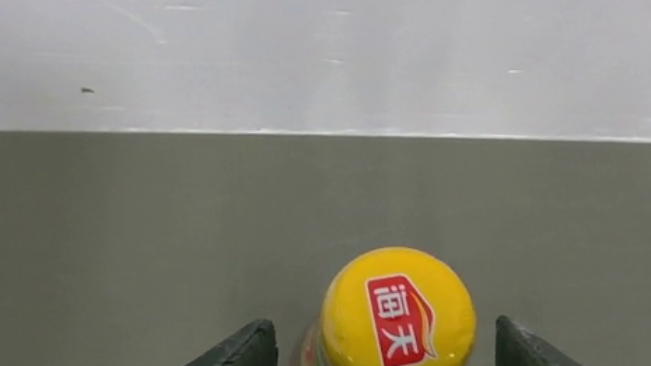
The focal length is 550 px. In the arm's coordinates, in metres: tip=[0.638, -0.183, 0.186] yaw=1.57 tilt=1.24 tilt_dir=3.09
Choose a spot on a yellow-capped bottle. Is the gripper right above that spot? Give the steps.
Yellow-capped bottle: pixel (389, 341)
Where the gripper would land: (382, 332)
Error right in the image ≈ -0.004 m
Error up in the image ≈ -0.011 m
Image right, in the arm's axes = (cos(yaw), sin(yaw)) = (cos(1.57), sin(1.57)) = (0.001, 1.000)
Image up, in the arm's axes = (-sin(yaw), cos(yaw)) = (-1.000, 0.001)
Move = error right × image right + error up × image up = -0.004 × (0.001, 1.000) + (-0.011) × (-1.000, 0.001) = (0.011, -0.004) m
New position = tip + move = (0.638, -0.183) + (0.011, -0.004) = (0.649, -0.187) m
Distance to move = √(0.011² + (-0.004)²) = 0.012 m
Lined up (within 0.02 m)? 0.012 < 0.02, so yes
